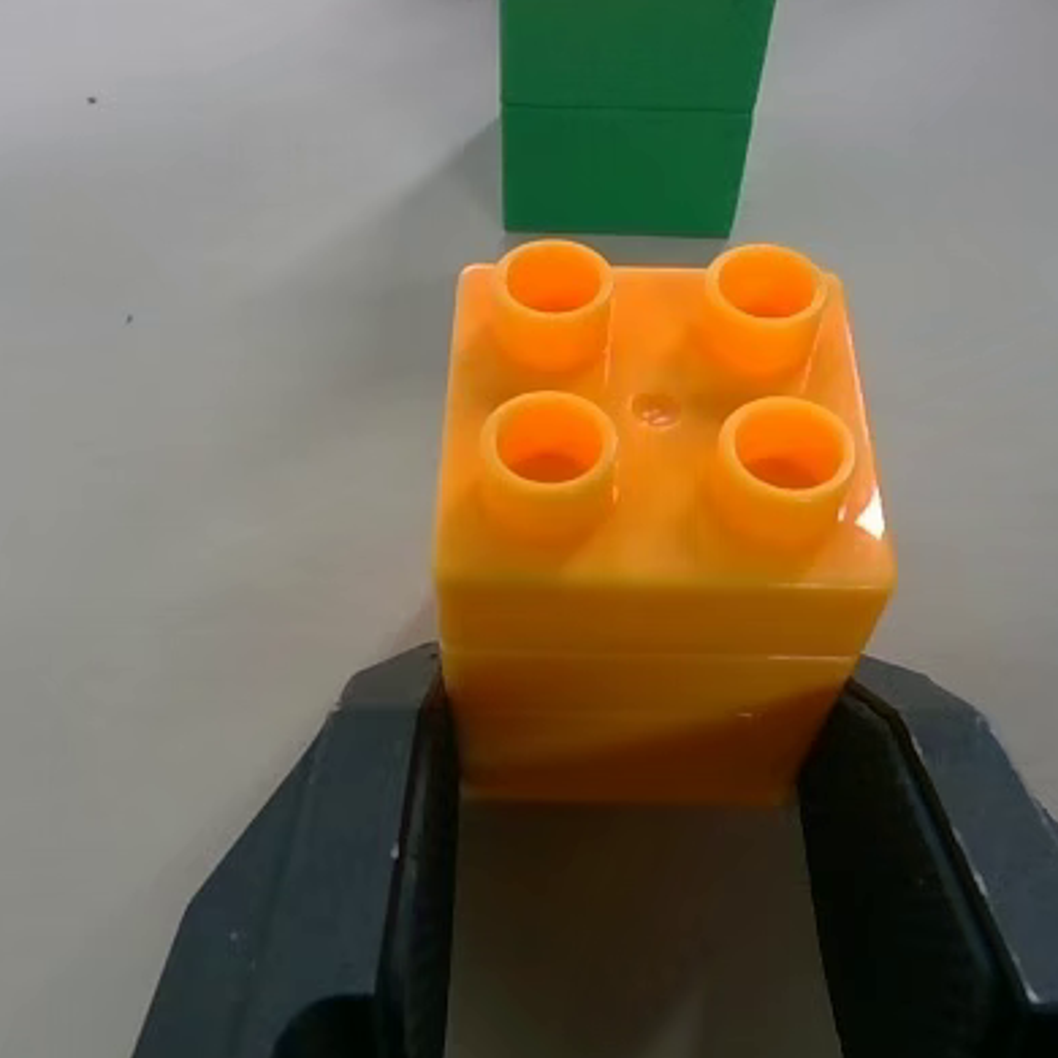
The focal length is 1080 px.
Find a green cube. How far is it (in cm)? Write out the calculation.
Pixel: (641, 69)
Edge pixels: (500, 99), (755, 99)
Size in pixels = 755 − 500 = 255 px
Actual size ≈ 3.2 cm
Depth = focal length × actual size ÷ size in pixels = 1080 × 3.2 ÷ 255 = 13.6 cm
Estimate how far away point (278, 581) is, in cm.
11.4
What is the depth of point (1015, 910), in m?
0.064
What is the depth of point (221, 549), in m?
0.118
